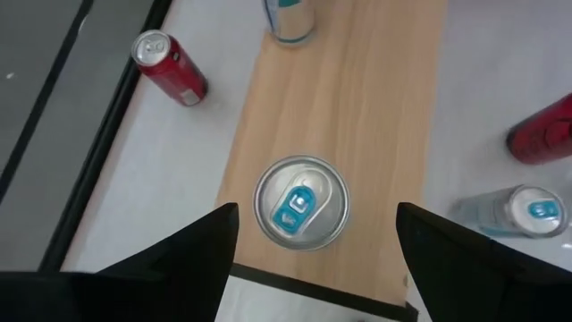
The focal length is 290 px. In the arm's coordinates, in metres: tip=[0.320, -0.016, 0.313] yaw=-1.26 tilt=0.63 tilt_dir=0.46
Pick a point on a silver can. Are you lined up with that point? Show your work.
Silver can: at (300, 192)
Spot straight below the gripper: (316, 222)
Error right in the image: about -0.007 m
Error up in the image: about 0.016 m
Image right, in the arm's axes = (cos(yaw), sin(yaw)) = (cos(-1.26), sin(-1.26)) = (0.306, -0.952)
Image up, in the arm's axes = (-sin(yaw), cos(yaw)) = (0.952, 0.306)
Move = error right * image right + error up * image up = -0.007 * (0.306, -0.952) + 0.016 * (0.952, 0.306) = (0.013, 0.012) m
Target = tip + move = (0.320, -0.016) + (0.013, 0.012) = (0.333, -0.004) m
Distance to move = sqrt(0.013^2 + 0.012^2) = 0.018 m
Lined up (within 0.02 m)? 0.018 < 0.02, so yes
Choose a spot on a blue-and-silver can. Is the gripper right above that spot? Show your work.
Blue-and-silver can: at (290, 14)
Spot straight below the gripper: (316, 222)
Error right in the image: about -0.022 m
Error up in the image: about 0.207 m
Image right, in the arm's axes = (cos(yaw), sin(yaw)) = (cos(-1.26), sin(-1.26)) = (0.306, -0.952)
Image up, in the arm's axes = (-sin(yaw), cos(yaw)) = (0.952, 0.306)
Move = error right * image right + error up * image up = -0.022 * (0.306, -0.952) + 0.207 * (0.952, 0.306) = (0.190, 0.084) m
Target = tip + move = (0.320, -0.016) + (0.190, 0.084) = (0.510, 0.068) m
Distance to move = sqrt(0.190^2 + 0.084^2) = 0.208 m
Lined up (within 0.02 m)? 0.208 >= 0.02, so no
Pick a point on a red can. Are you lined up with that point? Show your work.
Red can: at (164, 62)
Spot straight below the gripper: (316, 222)
Error right in the image: about -0.195 m
Error up in the image: about 0.218 m
Image right, in the arm's axes = (cos(yaw), sin(yaw)) = (cos(-1.26), sin(-1.26)) = (0.306, -0.952)
Image up, in the arm's axes = (-sin(yaw), cos(yaw)) = (0.952, 0.306)
Move = error right * image right + error up * image up = -0.195 * (0.306, -0.952) + 0.218 * (0.952, 0.306) = (0.148, 0.252) m
Target = tip + move = (0.320, -0.016) + (0.148, 0.252) = (0.468, 0.236) m
Distance to move = sqrt(0.148^2 + 0.252^2) = 0.292 m
Lined up (within 0.02 m)? 0.292 >= 0.02, so no
